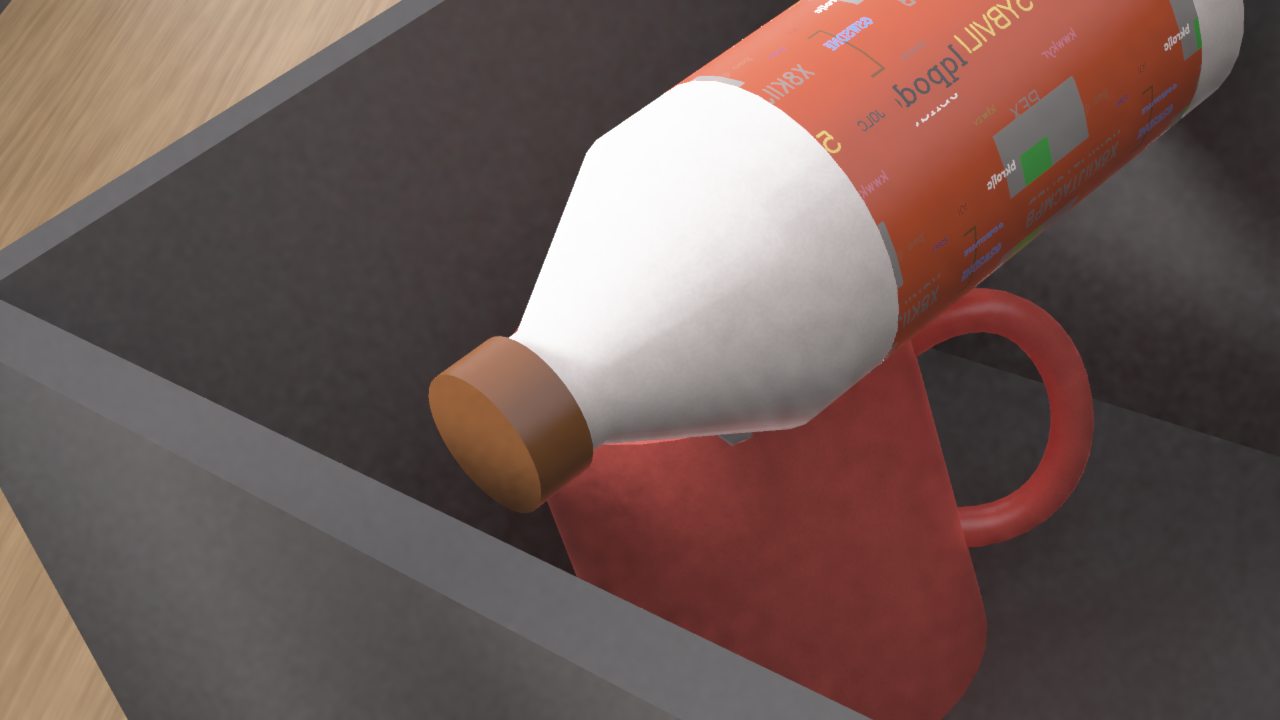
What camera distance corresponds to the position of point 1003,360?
2.078 feet

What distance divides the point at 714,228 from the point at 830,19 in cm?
5.7

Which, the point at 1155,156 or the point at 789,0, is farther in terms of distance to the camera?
the point at 789,0

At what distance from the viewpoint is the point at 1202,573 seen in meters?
0.544

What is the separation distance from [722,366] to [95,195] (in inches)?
6.27

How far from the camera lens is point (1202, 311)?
562mm

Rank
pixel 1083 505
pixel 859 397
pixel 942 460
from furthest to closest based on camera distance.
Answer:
pixel 1083 505 → pixel 942 460 → pixel 859 397

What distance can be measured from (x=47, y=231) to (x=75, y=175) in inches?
18.85

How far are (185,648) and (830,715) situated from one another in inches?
8.09

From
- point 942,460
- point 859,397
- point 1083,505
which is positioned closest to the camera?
point 859,397

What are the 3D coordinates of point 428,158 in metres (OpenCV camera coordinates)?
(-0.050, -0.047, 0.536)

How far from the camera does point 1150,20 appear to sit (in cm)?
45.8

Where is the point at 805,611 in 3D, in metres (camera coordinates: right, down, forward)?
(0.036, 0.055, 0.497)

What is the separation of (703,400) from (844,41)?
7.5 centimetres

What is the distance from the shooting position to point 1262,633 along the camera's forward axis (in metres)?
0.521

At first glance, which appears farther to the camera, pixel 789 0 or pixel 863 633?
pixel 789 0

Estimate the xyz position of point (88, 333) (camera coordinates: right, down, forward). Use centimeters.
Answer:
(-11.8, -0.6, 48.8)

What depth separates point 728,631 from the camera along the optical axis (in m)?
0.500

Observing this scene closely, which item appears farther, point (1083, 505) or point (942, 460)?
point (1083, 505)

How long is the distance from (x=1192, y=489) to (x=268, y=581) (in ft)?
0.881

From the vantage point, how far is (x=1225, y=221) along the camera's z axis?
538 mm

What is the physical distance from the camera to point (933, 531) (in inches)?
20.23

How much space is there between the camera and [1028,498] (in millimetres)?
537
